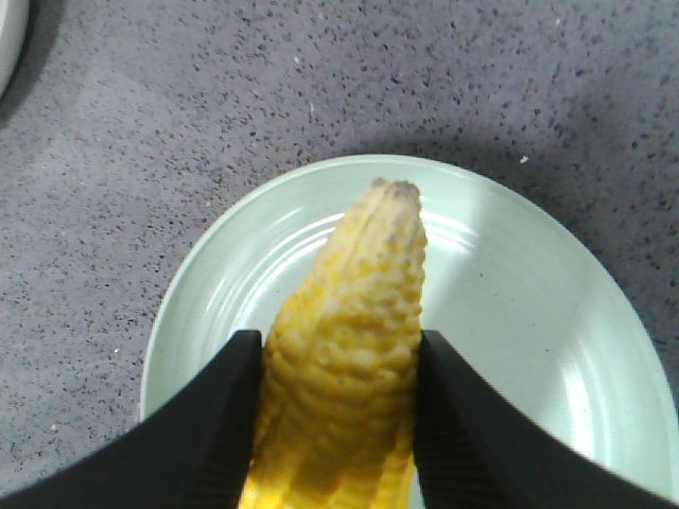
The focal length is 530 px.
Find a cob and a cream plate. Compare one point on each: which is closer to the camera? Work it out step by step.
Cob: at (335, 410), depth ~ 10.0 cm
Cream plate: at (524, 301), depth ~ 19.4 cm
Compare the depths: 10.0 < 19.4
Answer: cob
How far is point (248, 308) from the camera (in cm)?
24.3
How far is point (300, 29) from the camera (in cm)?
26.0
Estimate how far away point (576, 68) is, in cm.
20.7
